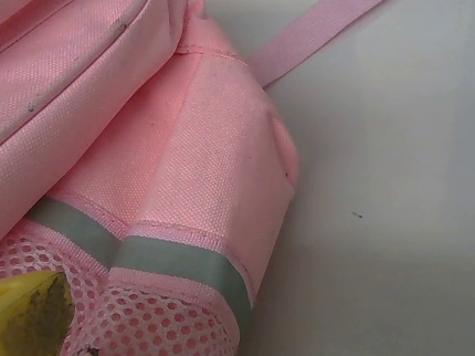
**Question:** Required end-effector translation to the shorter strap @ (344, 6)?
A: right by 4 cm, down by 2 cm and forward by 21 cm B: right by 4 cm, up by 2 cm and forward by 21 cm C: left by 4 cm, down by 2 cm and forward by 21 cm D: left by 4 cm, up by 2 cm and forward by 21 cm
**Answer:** B

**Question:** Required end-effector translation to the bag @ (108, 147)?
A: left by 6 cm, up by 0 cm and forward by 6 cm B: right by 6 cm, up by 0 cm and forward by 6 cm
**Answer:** A

